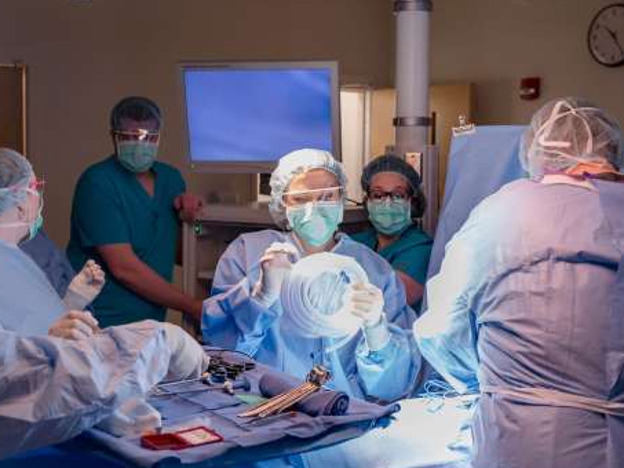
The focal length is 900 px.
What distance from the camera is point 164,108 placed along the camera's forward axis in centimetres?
486

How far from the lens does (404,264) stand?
8.46 ft

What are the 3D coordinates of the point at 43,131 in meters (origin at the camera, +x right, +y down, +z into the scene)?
(-1.31, -0.50, 4.38)

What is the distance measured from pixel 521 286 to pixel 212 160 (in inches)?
67.8

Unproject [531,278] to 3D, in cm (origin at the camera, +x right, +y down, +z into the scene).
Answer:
(39, 8, 160)

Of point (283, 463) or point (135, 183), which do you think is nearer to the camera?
point (283, 463)

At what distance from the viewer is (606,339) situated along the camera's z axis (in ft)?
5.05

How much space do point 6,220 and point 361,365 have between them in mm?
875

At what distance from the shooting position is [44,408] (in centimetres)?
121

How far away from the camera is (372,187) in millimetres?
2633

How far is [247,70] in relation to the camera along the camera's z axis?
3031 mm

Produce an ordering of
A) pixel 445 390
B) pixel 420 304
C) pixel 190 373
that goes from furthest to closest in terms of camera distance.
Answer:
pixel 420 304, pixel 445 390, pixel 190 373

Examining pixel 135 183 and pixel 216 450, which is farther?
pixel 135 183

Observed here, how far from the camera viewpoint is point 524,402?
1580 mm

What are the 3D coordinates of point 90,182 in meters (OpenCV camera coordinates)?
(-0.70, -0.16, 2.82)

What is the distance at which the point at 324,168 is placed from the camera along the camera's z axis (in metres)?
2.31

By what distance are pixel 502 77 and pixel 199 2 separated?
1.76m

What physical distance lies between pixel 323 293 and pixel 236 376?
297 mm

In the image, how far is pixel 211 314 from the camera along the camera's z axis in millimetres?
2173

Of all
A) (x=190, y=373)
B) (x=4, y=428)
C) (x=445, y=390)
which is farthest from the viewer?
(x=445, y=390)

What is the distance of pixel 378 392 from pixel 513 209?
648mm

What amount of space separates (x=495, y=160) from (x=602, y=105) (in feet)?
8.27

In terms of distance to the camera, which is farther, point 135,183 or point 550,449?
point 135,183
